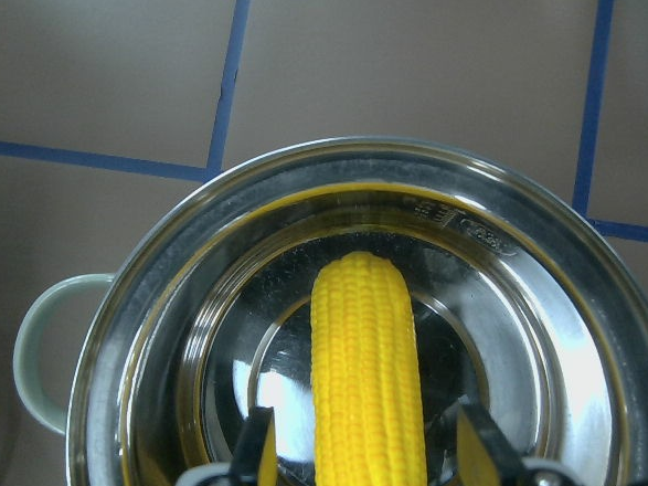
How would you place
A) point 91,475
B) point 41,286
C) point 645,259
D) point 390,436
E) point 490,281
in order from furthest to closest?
point 41,286 → point 645,259 → point 490,281 → point 390,436 → point 91,475

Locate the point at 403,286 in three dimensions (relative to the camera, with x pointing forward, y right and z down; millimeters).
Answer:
(257, 40, 22)

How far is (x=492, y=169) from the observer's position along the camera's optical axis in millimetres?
208

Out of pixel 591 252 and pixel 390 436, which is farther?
pixel 390 436

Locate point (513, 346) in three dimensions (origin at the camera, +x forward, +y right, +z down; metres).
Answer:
(0.267, 0.099, 0.054)

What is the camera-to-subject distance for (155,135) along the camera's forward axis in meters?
0.36

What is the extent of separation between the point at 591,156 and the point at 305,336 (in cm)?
21.9

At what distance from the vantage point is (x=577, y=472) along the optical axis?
0.22 meters

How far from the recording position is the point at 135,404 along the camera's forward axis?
0.706 ft

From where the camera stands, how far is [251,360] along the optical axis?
0.932 feet

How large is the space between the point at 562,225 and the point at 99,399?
19.9cm

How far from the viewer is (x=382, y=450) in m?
0.22

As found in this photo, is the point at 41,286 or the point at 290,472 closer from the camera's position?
the point at 290,472

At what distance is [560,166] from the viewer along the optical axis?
334 mm

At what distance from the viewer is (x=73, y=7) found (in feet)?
1.22

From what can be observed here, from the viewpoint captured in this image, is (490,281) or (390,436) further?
(490,281)

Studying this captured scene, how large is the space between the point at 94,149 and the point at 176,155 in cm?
5.9

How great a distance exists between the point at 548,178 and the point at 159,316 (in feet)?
0.84

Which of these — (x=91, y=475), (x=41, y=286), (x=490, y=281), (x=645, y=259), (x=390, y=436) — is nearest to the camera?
(x=91, y=475)

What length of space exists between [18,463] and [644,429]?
364 millimetres

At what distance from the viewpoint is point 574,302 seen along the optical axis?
0.697ft

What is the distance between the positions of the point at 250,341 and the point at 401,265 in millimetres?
93

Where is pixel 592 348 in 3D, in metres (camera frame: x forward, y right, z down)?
(0.216, 0.114, 0.045)
